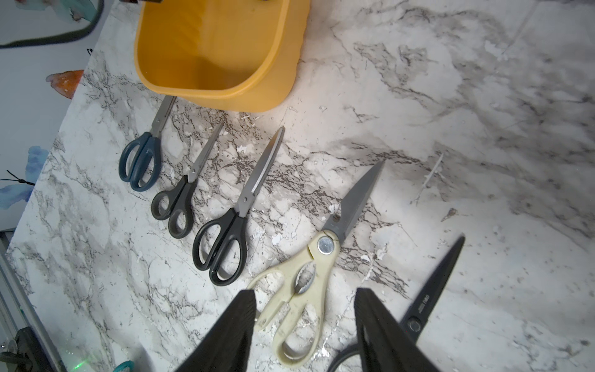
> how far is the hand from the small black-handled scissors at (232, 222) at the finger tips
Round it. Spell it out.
Six inches.
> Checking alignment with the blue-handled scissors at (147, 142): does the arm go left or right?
Left.
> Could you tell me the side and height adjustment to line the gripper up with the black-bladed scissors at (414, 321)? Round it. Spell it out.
Right three inches, down three inches.
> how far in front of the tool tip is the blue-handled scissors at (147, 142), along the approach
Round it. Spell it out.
Eight inches.
